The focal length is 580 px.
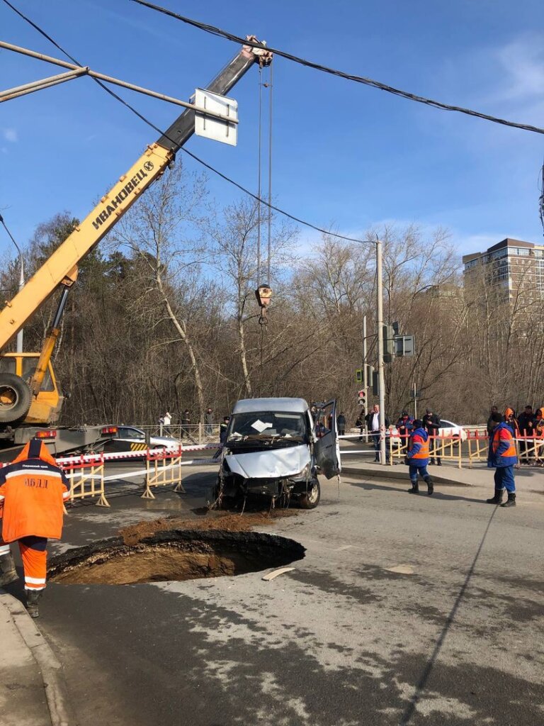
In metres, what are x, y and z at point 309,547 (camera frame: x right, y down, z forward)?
(0.52, 2.56, 8.10)

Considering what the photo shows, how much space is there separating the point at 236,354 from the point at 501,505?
84.8ft

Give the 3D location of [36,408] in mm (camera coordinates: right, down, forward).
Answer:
(-5945, 1153, 14766)

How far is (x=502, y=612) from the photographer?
18.0 feet

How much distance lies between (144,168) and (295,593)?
461 inches

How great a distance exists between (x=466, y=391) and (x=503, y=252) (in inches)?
871

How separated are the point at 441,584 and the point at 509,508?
535 cm

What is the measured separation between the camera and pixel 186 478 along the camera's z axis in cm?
1611

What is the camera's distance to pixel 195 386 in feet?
125

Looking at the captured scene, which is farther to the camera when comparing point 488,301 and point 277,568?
point 488,301

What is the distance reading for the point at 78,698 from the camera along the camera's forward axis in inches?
159

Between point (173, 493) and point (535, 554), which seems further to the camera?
point (173, 493)

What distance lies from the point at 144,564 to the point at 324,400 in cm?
3016

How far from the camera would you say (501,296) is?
51750 mm

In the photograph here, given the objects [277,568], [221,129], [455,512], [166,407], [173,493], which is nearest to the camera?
[277,568]

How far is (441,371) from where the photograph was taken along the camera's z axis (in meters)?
43.4

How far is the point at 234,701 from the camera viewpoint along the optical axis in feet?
12.7

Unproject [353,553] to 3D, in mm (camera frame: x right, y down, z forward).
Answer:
(1087, 2526, 7770)

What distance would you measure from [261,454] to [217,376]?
2682 cm

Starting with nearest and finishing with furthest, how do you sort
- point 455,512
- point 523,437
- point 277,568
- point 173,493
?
1. point 277,568
2. point 455,512
3. point 173,493
4. point 523,437

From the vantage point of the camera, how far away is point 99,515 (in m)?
11.1

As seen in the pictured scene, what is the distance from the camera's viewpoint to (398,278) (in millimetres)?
47188
